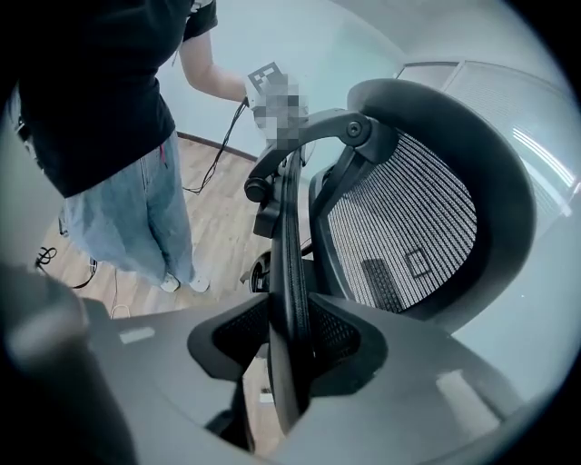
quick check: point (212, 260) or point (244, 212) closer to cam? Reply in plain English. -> Point (212, 260), by the look of it.
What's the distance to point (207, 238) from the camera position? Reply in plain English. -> Approximately 1035 mm.
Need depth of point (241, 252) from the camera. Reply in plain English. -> The camera is 1099 mm from point (241, 252).
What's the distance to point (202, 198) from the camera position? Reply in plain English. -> The depth is 1232 mm.
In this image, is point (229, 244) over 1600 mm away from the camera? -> nope
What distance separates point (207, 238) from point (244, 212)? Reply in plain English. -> About 465 mm.
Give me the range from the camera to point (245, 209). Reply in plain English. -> The camera is 1384 mm from point (245, 209).
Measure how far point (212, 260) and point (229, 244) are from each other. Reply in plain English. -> Best guess: 189 mm.
